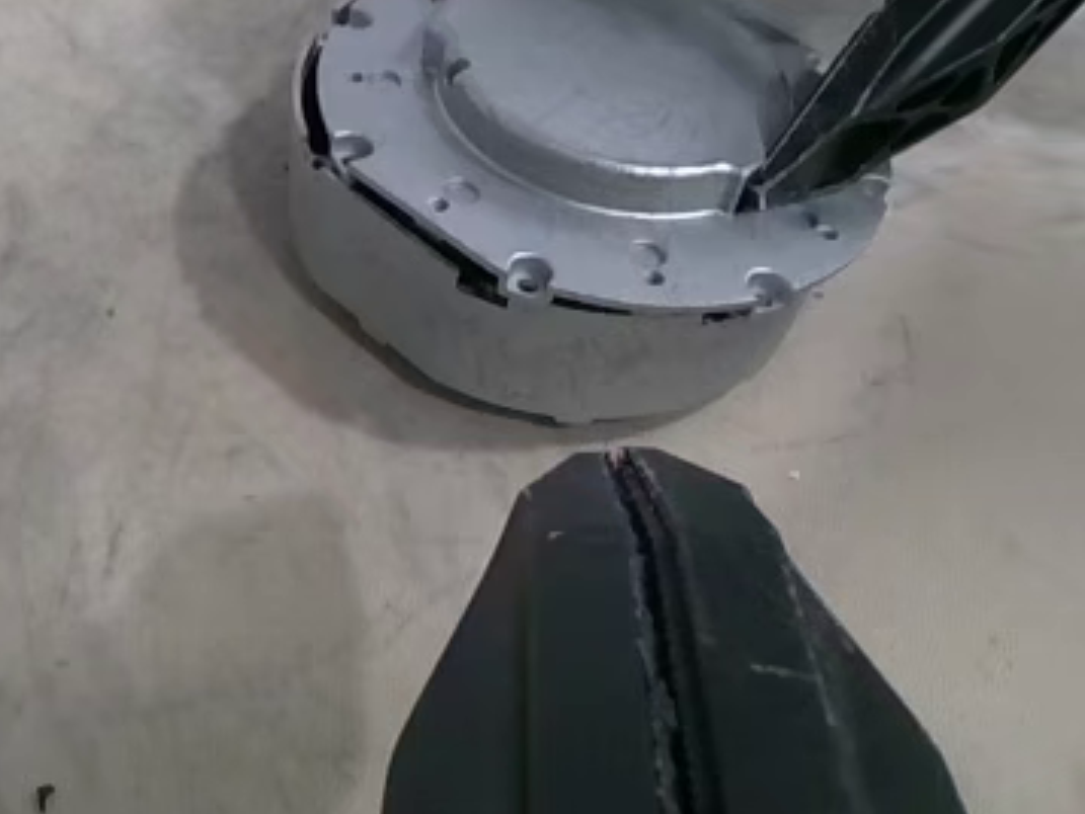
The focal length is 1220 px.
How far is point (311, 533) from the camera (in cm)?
17.5
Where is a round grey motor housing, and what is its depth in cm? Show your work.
Location: (530, 144)
Edge pixels: (293, 192), (882, 192)
Apparent span = 882 - 293 = 589 px
Physical span ≈ 9.4 cm
Depth = focal length × physical span / apparent span = 1220 × 9.4 / 589 = 19.5 cm
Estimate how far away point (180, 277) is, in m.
0.202
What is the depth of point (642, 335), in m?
0.177
